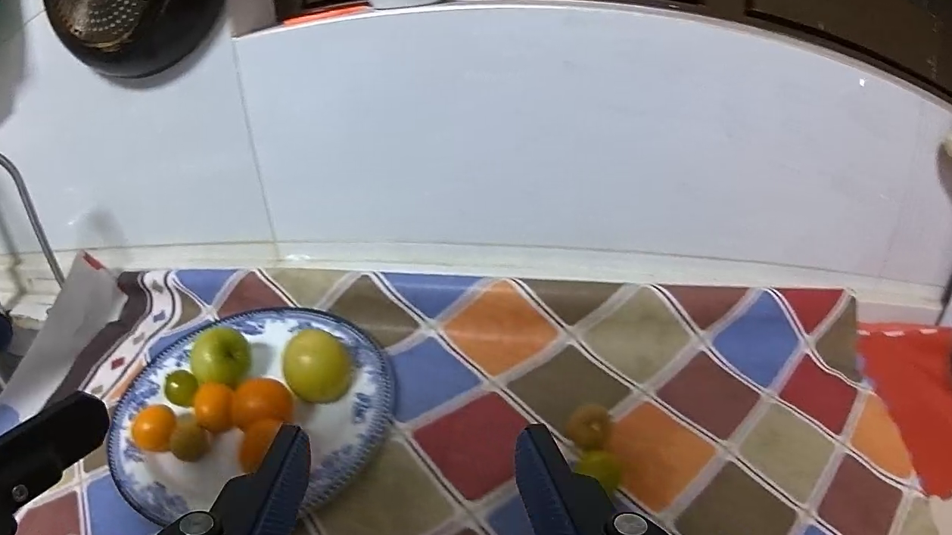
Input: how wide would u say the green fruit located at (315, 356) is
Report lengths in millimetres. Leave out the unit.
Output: 47
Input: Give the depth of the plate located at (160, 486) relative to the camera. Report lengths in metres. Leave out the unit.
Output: 0.258
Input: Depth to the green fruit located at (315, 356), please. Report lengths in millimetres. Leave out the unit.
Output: 304
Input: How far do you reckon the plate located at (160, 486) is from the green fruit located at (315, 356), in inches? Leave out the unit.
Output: 5.5
